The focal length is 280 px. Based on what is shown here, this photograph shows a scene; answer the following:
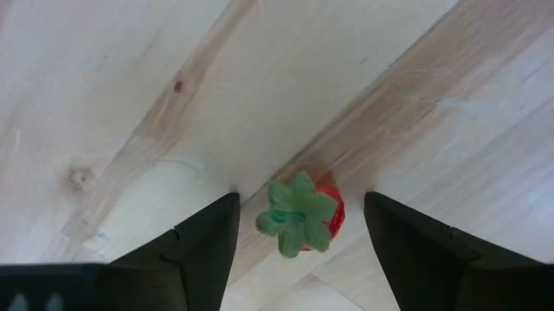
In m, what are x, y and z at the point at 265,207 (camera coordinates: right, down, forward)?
(-0.005, 0.018, 0.104)

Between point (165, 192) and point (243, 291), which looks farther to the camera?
point (243, 291)

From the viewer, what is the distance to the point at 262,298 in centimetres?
12.6

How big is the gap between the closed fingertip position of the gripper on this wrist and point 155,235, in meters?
0.060

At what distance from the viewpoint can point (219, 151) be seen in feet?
0.308

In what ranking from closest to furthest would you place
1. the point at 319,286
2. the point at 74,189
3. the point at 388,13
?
the point at 388,13 < the point at 74,189 < the point at 319,286

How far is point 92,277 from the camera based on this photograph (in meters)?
0.035

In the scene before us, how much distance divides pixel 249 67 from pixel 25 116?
0.244 feet

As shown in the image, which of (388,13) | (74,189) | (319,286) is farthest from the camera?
(319,286)

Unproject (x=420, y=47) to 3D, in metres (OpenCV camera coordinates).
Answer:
(0.040, -0.031, 0.079)

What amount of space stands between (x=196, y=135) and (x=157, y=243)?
38 mm

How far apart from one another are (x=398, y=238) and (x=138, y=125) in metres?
0.087

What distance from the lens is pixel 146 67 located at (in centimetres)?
8.2

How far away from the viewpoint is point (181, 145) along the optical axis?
0.093 metres

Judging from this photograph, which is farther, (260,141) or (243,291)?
(243,291)

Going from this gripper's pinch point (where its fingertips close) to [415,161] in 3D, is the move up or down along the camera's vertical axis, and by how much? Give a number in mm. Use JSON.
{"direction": "up", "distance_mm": 18}

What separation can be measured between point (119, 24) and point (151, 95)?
20 mm

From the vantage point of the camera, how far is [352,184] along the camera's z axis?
9.9cm

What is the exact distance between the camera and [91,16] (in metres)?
0.076

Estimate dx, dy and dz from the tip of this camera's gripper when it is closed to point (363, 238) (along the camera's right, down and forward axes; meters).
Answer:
(0.023, 0.012, 0.000)

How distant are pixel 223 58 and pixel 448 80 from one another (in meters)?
0.067

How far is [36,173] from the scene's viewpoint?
0.323 ft

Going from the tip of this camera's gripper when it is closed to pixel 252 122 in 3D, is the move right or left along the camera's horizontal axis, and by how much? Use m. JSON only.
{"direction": "left", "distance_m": 0.019}

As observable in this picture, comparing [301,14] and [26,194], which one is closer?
[301,14]

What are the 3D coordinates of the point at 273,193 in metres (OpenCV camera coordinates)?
(-0.002, 0.012, 0.096)

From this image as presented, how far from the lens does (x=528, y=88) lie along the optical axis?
0.083 meters

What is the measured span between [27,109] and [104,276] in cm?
8.3
